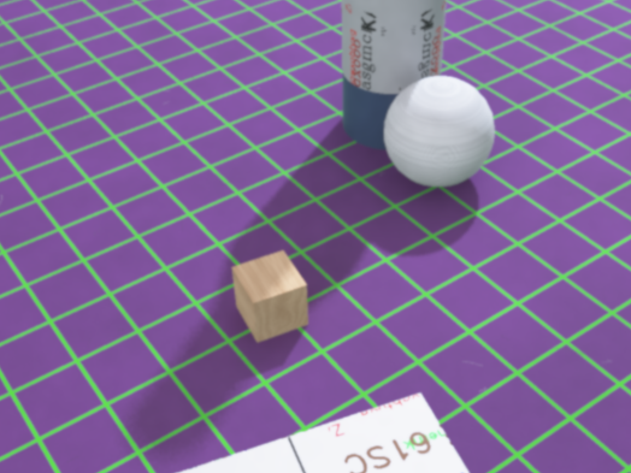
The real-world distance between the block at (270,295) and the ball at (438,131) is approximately 13 cm.
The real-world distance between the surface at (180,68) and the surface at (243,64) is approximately 4 cm.
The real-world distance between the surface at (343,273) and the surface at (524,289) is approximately 9 cm.
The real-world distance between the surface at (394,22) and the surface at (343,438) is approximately 27 cm.
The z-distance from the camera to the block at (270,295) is 42 cm.
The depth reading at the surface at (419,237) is 49 cm.
